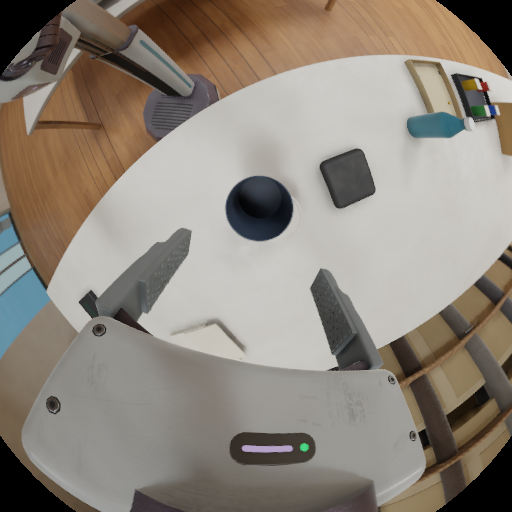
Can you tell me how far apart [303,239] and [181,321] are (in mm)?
538

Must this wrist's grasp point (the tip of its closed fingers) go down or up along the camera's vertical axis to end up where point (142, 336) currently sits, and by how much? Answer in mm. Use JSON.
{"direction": "down", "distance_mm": 17}

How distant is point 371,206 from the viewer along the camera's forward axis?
0.446 metres

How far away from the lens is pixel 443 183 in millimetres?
381

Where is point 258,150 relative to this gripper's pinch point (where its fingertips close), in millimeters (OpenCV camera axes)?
(7, -254, 253)

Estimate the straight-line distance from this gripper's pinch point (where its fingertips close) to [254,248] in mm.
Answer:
369

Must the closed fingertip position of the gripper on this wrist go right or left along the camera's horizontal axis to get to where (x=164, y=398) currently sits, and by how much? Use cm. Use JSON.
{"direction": "left", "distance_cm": 1.8}

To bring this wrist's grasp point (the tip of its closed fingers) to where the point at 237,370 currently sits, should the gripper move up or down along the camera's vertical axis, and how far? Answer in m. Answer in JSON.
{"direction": "down", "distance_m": 0.024}

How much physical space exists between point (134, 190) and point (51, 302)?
11.792ft

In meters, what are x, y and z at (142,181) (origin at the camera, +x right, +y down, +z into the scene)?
(-0.315, -0.207, 0.430)

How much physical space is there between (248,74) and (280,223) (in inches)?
54.38

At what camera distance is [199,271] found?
553 mm

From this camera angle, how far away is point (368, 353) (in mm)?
72

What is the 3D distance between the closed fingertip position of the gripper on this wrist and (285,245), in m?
0.372

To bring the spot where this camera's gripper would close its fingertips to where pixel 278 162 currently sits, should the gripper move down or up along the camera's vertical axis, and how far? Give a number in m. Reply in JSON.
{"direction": "up", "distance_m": 0.228}

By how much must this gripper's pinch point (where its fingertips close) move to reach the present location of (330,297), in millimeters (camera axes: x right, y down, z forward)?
(52, 24, -27)

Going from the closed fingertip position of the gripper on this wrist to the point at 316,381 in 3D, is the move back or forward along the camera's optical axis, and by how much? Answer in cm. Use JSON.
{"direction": "back", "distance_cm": 10.4}

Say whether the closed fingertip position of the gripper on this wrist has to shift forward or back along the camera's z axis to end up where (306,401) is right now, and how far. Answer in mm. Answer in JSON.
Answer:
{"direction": "back", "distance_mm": 110}

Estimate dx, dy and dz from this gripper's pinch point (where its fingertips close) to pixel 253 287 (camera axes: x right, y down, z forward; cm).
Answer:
(-0.7, 9.2, 42.8)

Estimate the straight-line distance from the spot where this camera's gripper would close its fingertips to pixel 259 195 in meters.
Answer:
0.251
